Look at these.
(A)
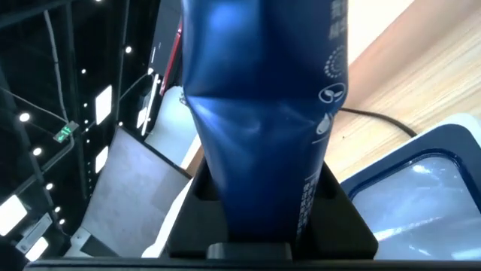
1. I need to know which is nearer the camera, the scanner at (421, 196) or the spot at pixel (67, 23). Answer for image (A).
The scanner at (421, 196)
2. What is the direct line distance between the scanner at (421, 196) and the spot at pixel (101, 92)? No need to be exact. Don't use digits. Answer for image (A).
Three hundred fifty-four centimetres
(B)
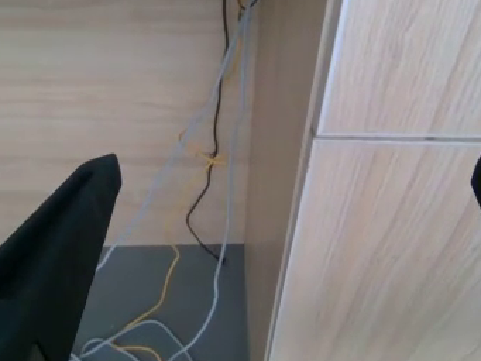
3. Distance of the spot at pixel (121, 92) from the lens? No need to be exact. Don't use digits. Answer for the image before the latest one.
Three hundred forty centimetres
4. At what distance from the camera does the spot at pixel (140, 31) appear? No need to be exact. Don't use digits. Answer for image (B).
Seventy-eight centimetres
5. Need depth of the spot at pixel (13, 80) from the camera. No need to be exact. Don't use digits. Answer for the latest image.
Eighty-five centimetres
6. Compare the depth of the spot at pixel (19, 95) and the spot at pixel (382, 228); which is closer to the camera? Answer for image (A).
The spot at pixel (382, 228)
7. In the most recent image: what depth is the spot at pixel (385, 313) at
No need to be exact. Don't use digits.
Fifty-nine centimetres
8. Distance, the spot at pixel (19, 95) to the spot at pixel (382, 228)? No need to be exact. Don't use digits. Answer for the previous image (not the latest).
Three hundred centimetres
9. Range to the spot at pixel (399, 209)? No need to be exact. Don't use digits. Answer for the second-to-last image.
Twelve centimetres
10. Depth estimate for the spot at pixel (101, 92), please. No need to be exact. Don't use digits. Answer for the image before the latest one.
Three hundred nine centimetres
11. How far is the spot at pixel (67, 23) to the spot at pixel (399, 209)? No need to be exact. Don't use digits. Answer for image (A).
Three hundred two centimetres
